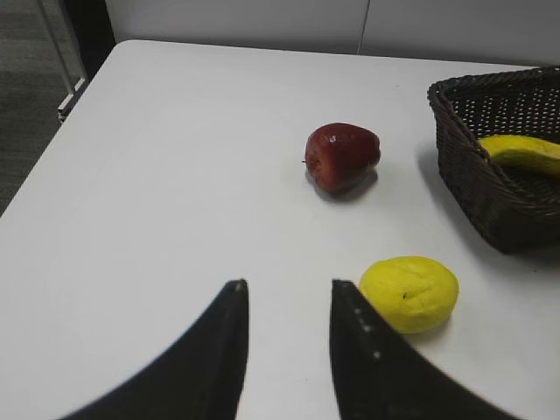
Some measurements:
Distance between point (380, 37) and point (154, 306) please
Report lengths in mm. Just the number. 524
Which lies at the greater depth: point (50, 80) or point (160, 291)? point (50, 80)
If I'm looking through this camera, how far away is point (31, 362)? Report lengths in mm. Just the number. 354
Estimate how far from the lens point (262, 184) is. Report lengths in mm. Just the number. 482
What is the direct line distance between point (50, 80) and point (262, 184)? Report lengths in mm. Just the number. 1746
